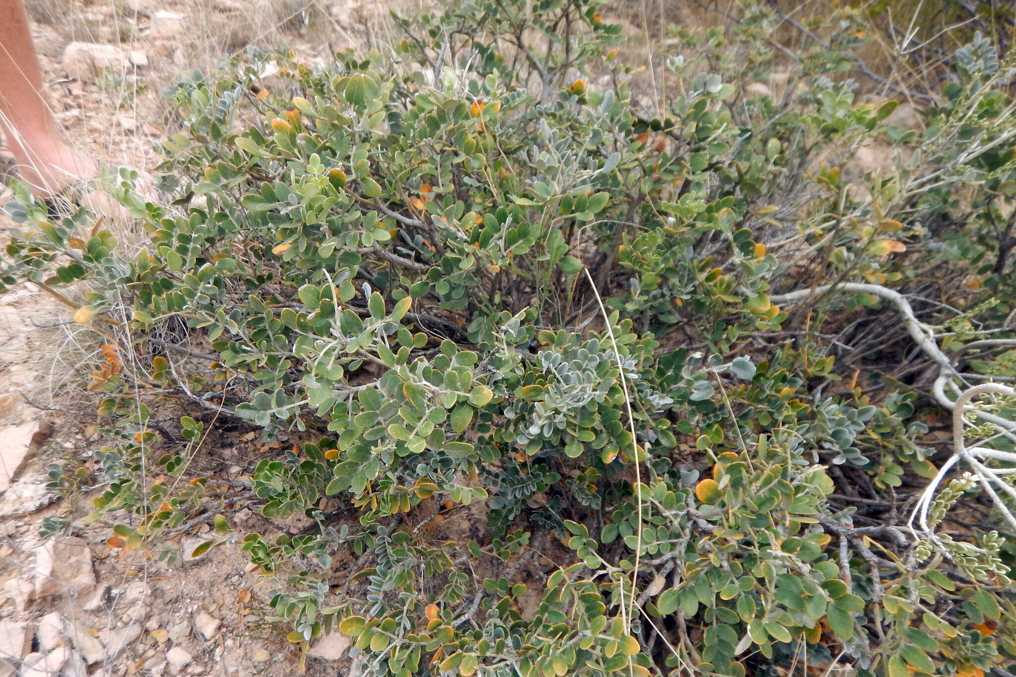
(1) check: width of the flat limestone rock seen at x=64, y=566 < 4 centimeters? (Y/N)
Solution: N.
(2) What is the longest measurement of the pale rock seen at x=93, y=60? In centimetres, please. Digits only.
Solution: 11.1
